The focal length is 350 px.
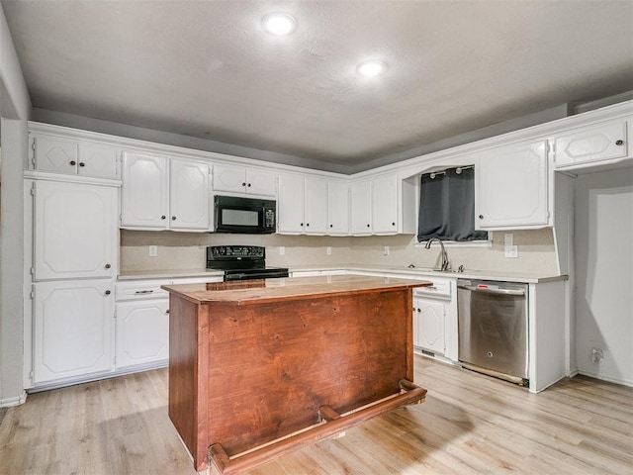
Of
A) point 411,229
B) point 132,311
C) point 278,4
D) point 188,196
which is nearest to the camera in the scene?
point 278,4

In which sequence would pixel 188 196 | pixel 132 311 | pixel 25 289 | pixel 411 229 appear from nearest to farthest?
pixel 25 289, pixel 132 311, pixel 188 196, pixel 411 229

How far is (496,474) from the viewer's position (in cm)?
187

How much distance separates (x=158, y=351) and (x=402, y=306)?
94.6 inches

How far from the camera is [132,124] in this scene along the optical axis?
12.8 feet

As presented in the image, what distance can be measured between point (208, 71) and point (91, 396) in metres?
2.73

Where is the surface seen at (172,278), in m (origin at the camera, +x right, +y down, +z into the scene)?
(-1.44, 0.41, 3.54)

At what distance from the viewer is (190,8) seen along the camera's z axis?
2004mm

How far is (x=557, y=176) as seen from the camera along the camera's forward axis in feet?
10.3

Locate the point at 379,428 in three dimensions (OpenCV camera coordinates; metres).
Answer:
(0.42, 1.27, 2.35)

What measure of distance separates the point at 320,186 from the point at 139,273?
8.60 ft

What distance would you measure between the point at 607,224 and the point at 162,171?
4.38 m

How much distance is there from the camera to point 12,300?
2.68 metres

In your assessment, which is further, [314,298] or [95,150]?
[95,150]

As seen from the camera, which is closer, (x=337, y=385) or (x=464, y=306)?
(x=337, y=385)

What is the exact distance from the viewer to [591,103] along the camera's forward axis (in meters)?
3.27

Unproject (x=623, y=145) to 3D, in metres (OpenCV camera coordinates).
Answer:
(2.36, -0.70, 2.72)

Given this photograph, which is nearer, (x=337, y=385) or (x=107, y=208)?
(x=337, y=385)

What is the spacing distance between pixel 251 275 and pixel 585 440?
3219 millimetres

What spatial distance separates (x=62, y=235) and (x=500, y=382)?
4.00m

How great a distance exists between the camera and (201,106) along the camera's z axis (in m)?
3.38

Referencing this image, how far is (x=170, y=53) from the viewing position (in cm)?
247

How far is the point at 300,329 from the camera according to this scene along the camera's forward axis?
2.10m
